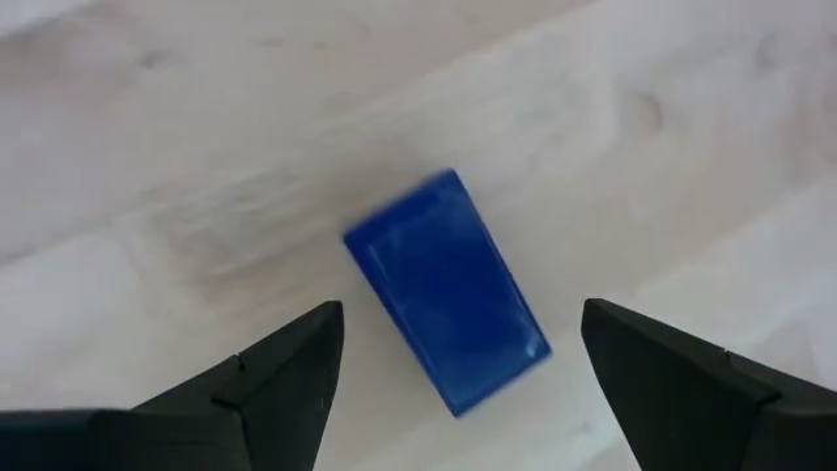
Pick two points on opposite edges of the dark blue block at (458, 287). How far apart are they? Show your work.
Real size ≈ 3.2 cm
Endpoints: (398, 326), (503, 260)
Size in pixels = √((503 - 398)² + (326 - 260)²) = 124 px
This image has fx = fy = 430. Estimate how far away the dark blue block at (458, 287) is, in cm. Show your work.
Depth = focal length · real size / size in pixels = 430 · 3.2 / 124 = 11.1 cm
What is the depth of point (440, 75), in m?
0.12
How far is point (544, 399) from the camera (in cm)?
13.8
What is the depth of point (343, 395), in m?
0.12
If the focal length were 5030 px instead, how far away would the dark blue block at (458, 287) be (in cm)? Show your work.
Depth = focal length · real size / size in pixels = 5030 · 3.2 / 124 = 129.8 cm
